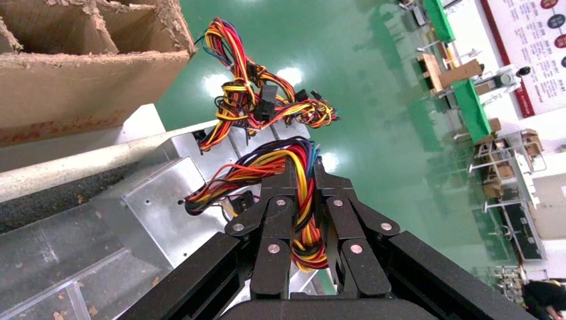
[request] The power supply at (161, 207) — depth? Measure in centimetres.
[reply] 31.0cm, roughly.
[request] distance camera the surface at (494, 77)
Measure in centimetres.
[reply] The camera is 428.2cm from the surface at (494, 77).
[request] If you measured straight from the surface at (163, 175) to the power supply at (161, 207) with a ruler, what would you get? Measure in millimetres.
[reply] My estimate is 35mm.
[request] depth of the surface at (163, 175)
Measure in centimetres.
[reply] Somewhere near 31.9cm.
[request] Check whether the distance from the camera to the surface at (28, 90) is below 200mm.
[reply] nope
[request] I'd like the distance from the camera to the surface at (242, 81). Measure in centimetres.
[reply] I'd say 32.2cm.
